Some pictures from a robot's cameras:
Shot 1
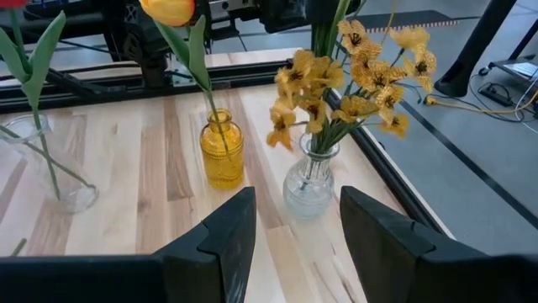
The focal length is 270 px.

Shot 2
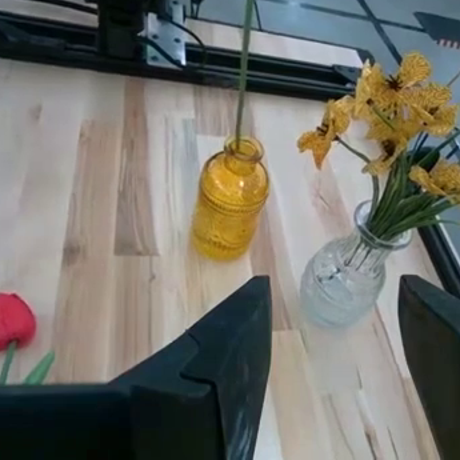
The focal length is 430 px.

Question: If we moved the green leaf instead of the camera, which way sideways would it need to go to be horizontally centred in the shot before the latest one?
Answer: right

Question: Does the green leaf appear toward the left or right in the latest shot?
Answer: left

